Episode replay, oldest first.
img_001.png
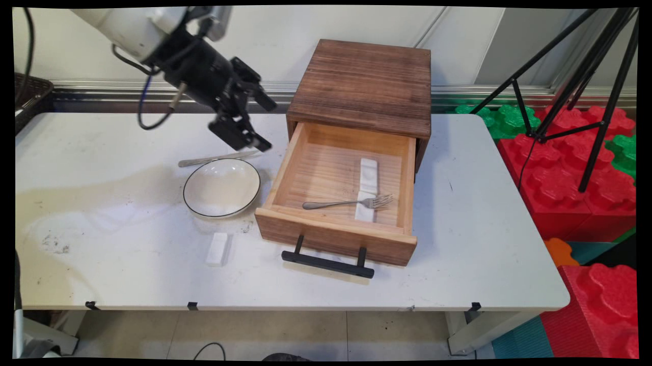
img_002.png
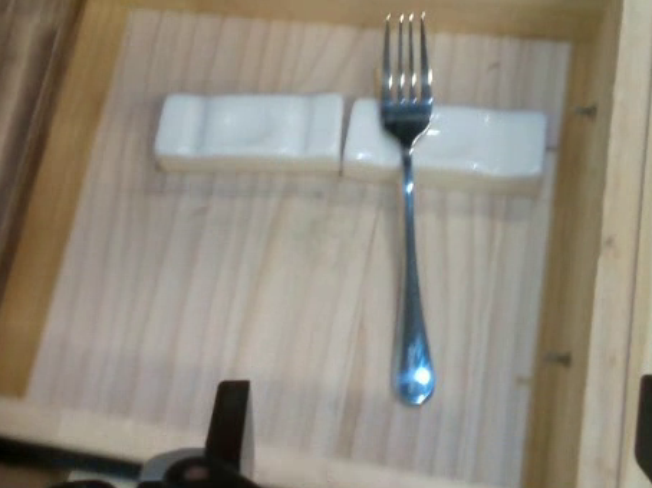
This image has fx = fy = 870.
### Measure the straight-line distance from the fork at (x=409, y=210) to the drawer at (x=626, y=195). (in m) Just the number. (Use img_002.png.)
0.121

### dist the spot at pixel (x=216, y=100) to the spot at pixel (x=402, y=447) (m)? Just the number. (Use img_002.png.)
0.215

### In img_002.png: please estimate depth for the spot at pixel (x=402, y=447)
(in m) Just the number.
0.435

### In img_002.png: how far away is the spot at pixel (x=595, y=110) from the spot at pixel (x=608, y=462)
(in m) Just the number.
0.169

